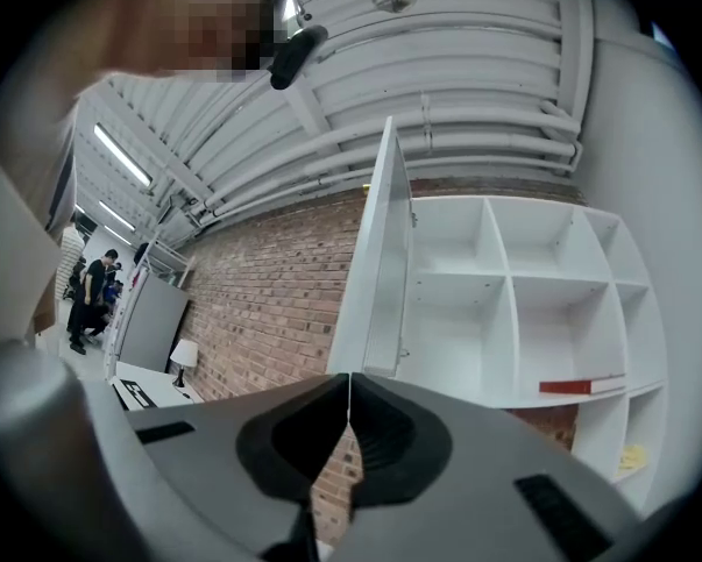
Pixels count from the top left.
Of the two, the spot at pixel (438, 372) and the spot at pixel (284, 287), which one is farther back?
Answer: I think the spot at pixel (284, 287).
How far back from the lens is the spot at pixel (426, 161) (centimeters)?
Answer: It's about 97.0 centimeters away.
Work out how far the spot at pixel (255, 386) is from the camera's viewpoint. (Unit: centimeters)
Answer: The spot at pixel (255, 386) sits about 80.5 centimeters away.
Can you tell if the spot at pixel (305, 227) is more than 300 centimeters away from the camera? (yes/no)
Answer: No
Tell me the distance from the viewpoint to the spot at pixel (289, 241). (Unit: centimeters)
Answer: Somewhere near 127.8 centimeters.
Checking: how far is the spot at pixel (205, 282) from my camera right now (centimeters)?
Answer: 157.4 centimeters.
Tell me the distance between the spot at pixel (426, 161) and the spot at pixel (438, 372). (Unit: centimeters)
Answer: 119.5 centimeters
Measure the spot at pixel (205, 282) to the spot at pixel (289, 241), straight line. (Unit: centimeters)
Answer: approx 117.5 centimeters
